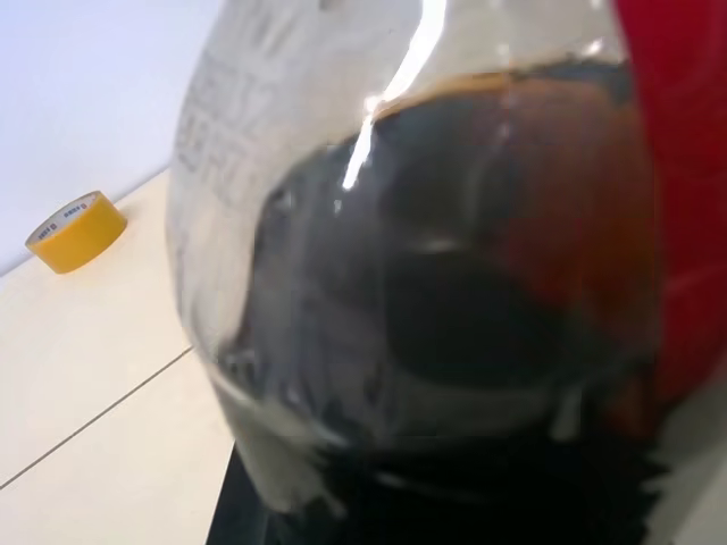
The camera is separated from the spot at (688,525) by 175 millimeters.
Going straight from the spot at (184,87) to the spot at (166,186) covers 146 millimeters.
The depth gap between the spot at (123,476) and the farther spot at (86,336) is 128 millimeters.
A string stretched from the spot at (132,157) to the spot at (123,476) would measure 483 millimeters.
The 3D distance between the spot at (86,336) and the spot at (688,525) comes to 388 millimeters.
The spot at (184,87) appears at a camera distance of 579 millimeters.
